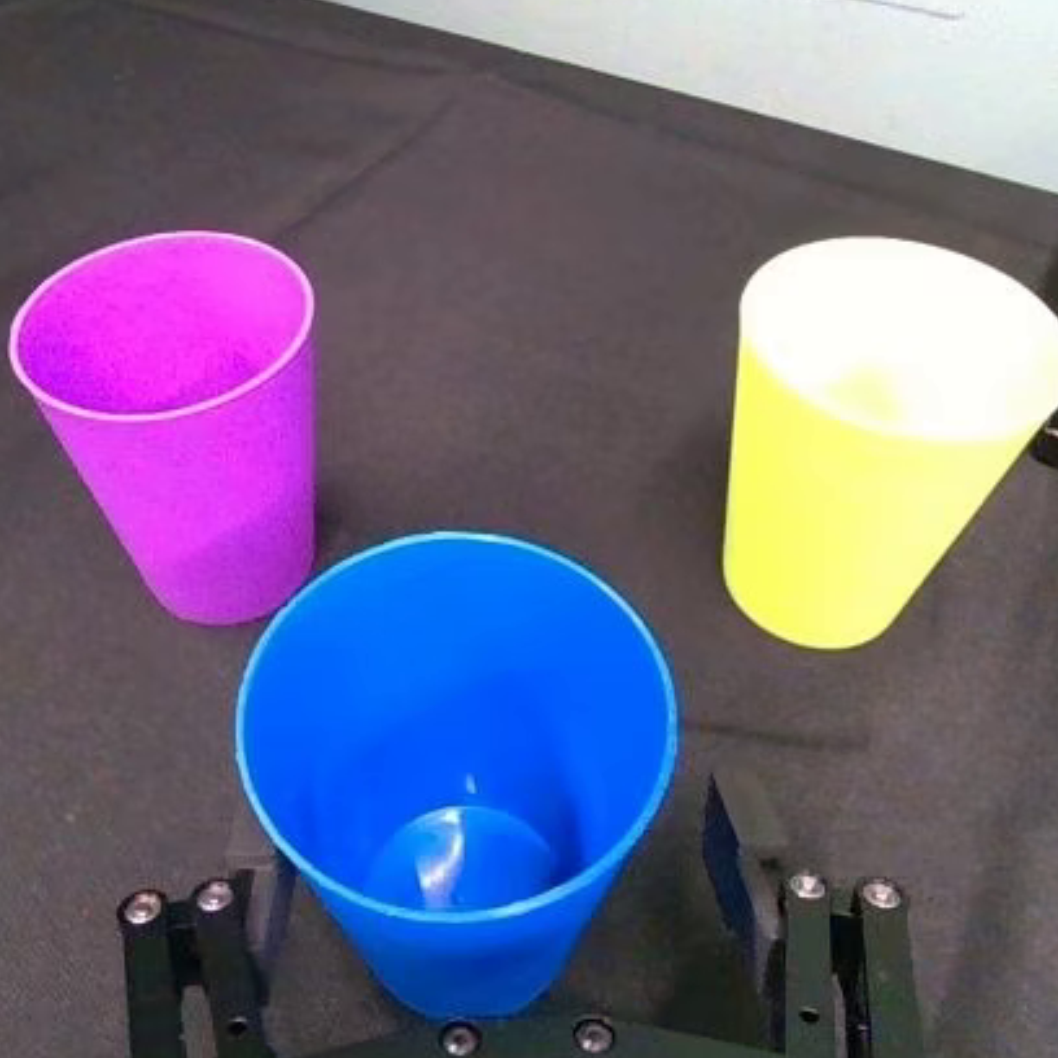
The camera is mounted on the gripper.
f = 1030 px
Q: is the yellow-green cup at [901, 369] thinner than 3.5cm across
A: No
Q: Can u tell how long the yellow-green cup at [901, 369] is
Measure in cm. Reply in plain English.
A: End to end, the yellow-green cup at [901, 369] spans about 9.0cm.
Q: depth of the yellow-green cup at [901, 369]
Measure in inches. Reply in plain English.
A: The camera sees the yellow-green cup at [901, 369] at a depth of 9.3in.
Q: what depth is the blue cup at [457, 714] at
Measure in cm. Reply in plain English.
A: Along the camera's viewing axis, the blue cup at [457, 714] is 20.1cm out.
